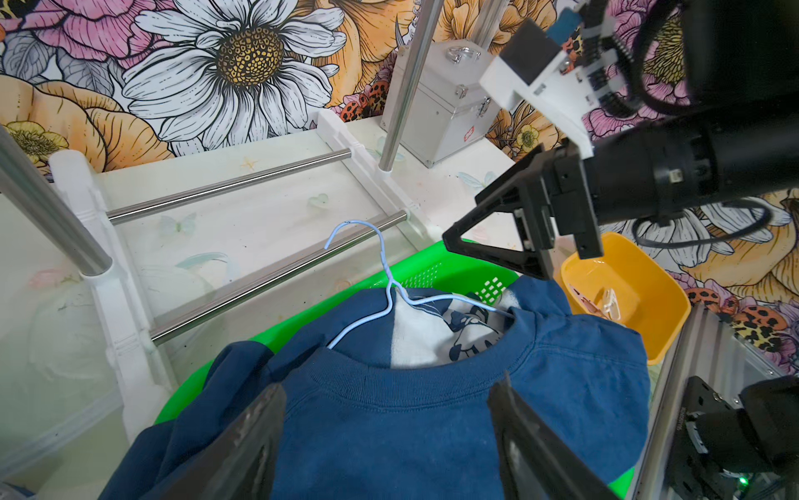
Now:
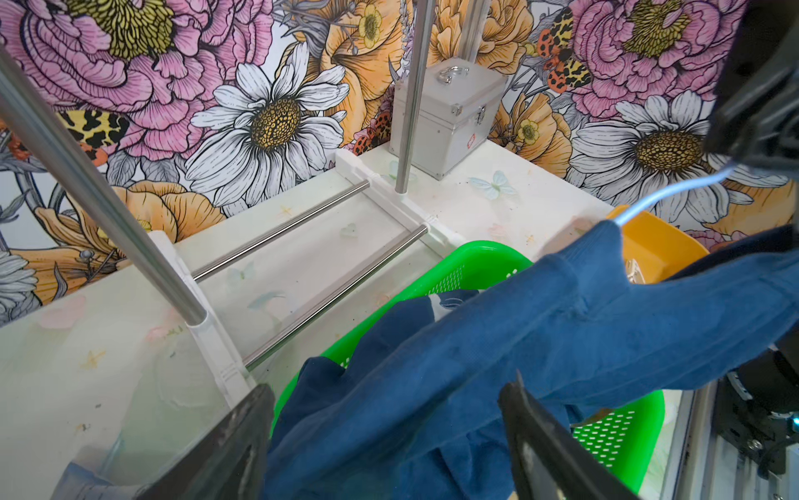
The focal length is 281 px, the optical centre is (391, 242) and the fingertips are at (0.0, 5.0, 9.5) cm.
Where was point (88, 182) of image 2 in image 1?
out of view
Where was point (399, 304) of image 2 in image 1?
[359, 294]
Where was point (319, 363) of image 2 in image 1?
[248, 348]
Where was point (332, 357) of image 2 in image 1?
[266, 343]
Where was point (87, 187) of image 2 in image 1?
out of view
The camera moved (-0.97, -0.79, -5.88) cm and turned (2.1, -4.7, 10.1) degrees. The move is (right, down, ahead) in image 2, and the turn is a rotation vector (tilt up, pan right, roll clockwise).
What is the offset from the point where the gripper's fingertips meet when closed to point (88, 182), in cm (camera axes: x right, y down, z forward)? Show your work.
In image 1: out of view, so can't triangulate
Depth ≈ 19.7 cm
Right of the camera ≈ -21.4 cm
Down from the camera ≈ -3.9 cm
From the fingertips = (right, down, depth) - fingertips = (-21.4, -3.9, 19.7) - (0.0, 5.0, 9.5) = (-21.4, -8.9, 10.2) cm
Is that point where the fingertips would close? no
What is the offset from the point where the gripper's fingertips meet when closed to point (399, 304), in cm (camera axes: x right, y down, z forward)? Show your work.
In image 1: (359, 294)
Lens distortion: small
Without the rotation = (359, 294) rotated by (-2.1, 4.7, -10.1) degrees = (392, 307)
Disparity in x = 392 - 399 = -7 px, too small to triangulate
Depth ≈ 29.0 cm
Right of the camera ≈ 0.9 cm
Down from the camera ≈ 6.0 cm
From the fingertips = (right, down, depth) - fingertips = (0.9, 6.0, 29.0) - (0.0, 5.0, 9.5) = (0.9, 1.0, 19.5) cm
Is that point where the fingertips would close? no
